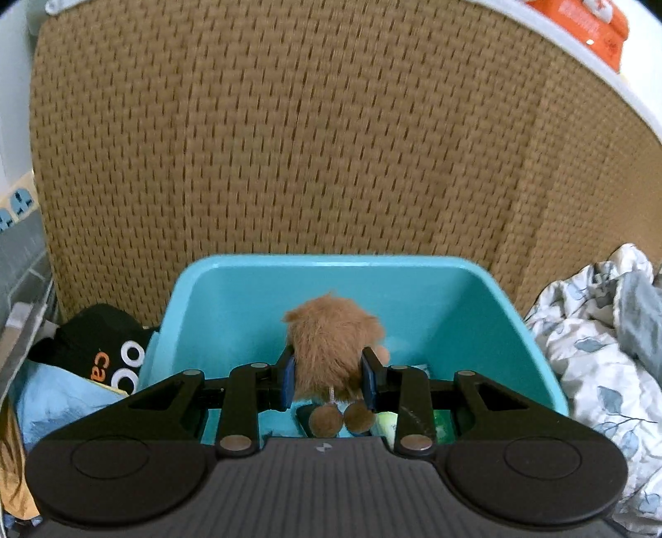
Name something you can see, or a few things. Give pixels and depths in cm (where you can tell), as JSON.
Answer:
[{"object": "brown furry plush toy", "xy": [333, 348], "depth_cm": 13.7}, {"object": "black cap", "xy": [103, 352], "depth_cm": 23.7}, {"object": "teal tub", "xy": [517, 331], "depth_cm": 20.7}, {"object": "woven headboard", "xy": [289, 145], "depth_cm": 24.6}, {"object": "leaf-print quilt", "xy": [600, 373]}]

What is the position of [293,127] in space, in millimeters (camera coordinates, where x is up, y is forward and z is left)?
(126, 237, 28)

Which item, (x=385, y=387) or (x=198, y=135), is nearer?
(x=385, y=387)

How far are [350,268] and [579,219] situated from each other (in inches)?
13.03

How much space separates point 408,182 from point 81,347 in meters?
0.355

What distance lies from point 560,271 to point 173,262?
489mm

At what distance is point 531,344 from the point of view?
7.69 inches

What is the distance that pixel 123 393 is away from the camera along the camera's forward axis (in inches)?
8.72

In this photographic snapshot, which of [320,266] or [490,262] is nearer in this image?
[320,266]

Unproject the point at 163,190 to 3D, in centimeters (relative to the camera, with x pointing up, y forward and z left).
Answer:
(8.2, 25.4, 15.3)

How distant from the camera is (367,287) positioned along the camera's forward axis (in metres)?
0.258

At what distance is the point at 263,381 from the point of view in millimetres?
102

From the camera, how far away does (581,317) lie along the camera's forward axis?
30.4 cm

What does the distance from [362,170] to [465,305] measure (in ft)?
0.511

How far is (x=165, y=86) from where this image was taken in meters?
0.200

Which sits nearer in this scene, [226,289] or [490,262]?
[226,289]

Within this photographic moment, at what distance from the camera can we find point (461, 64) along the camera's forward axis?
209mm

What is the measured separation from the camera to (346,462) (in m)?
0.054
